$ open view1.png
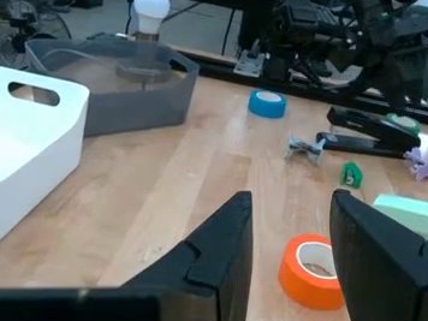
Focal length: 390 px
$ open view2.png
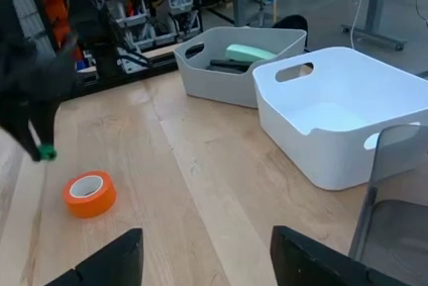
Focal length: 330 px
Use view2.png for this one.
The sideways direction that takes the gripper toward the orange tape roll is left.
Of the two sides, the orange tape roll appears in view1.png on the right.
